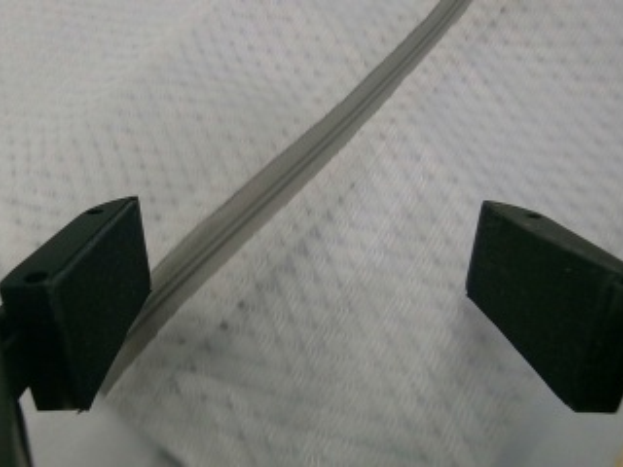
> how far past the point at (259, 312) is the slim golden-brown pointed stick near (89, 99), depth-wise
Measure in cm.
Not found
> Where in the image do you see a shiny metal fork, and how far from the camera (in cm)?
Can't see any shiny metal fork
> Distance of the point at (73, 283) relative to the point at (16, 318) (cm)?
1.0 cm
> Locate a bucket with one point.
No bucket visible
